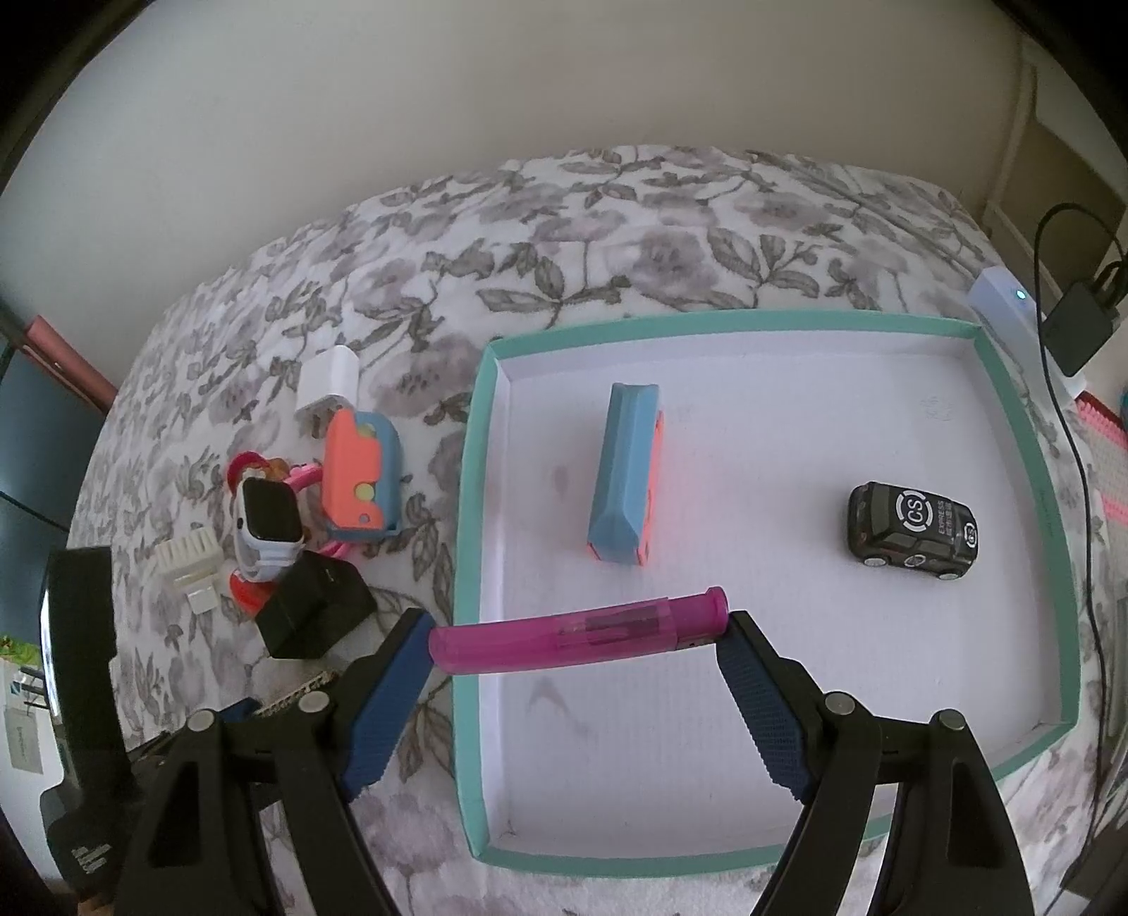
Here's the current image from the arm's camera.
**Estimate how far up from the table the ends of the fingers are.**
The tips are 0.048 m up.

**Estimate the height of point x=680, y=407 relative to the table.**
Its height is 0.000 m.

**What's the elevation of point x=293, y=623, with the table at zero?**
Its height is 0.038 m.

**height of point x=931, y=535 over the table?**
Its height is 0.030 m.

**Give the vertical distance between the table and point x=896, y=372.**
Its height is 0.000 m.

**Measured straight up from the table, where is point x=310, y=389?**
It's 0.024 m up.

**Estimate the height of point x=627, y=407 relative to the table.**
It's 0.042 m up.

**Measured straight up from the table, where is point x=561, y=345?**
Its height is 0.020 m.

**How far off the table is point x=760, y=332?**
Its height is 0.016 m.

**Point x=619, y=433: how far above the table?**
Its height is 0.042 m.

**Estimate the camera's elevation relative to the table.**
It's 0.179 m up.

